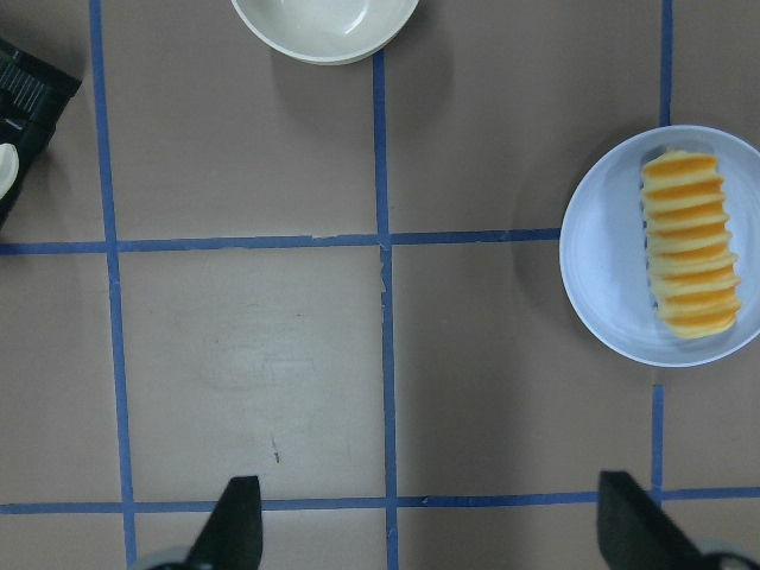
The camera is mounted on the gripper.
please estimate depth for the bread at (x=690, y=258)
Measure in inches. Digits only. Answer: 17
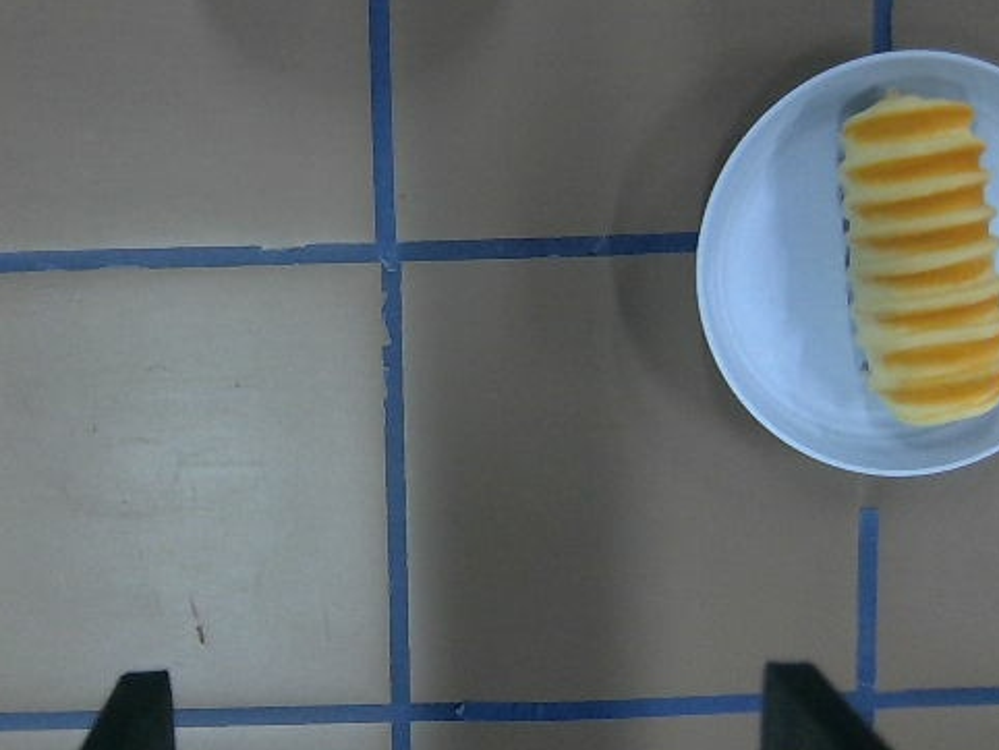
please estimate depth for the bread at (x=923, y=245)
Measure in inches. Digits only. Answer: 17
